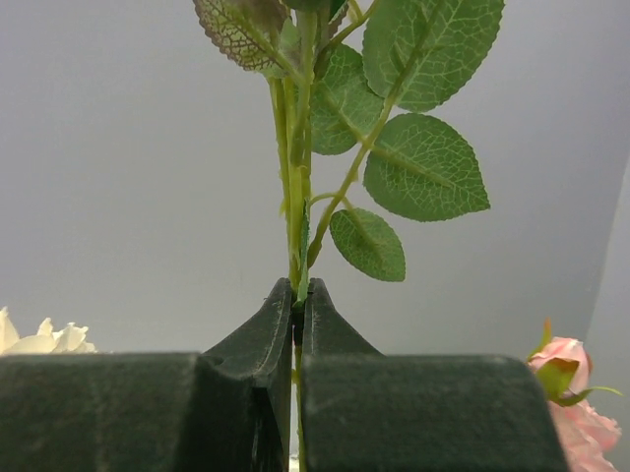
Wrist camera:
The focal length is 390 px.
Pick the farther one: the spot at pixel (585, 193) or the spot at pixel (258, 364). Answer: spot at pixel (585, 193)
Which is closest to the camera between the spot at pixel (115, 256) and the spot at pixel (52, 66)? Answer: spot at pixel (52, 66)
Estimate the camera's range to the spot at pixel (148, 200). [m] Number only. Answer: 0.553
From the camera, how far is the spot at pixel (147, 230) in m? Number only. Answer: 0.568
Range to the spot at pixel (133, 67) in m? Number only. Answer: 0.497
How far is the spot at pixel (585, 193) located from the spot at pixel (258, 364) in m? Number only. Answer: 0.603
Distance between the spot at pixel (148, 200) and the spot at pixel (52, 66) please
[m] Number only. Answer: 0.206
